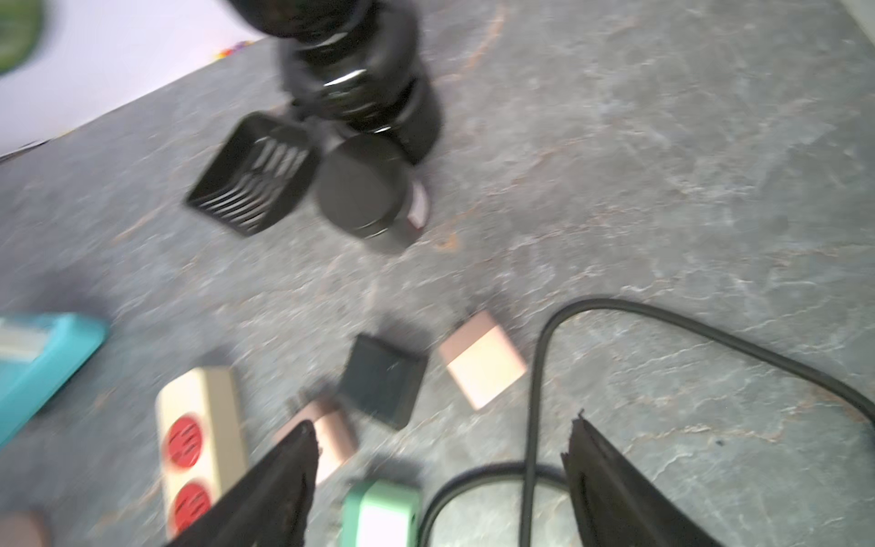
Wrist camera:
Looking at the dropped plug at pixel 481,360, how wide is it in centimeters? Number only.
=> 4.4
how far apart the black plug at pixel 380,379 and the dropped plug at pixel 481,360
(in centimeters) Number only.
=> 7.1
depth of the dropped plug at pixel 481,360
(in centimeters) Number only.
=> 20.1
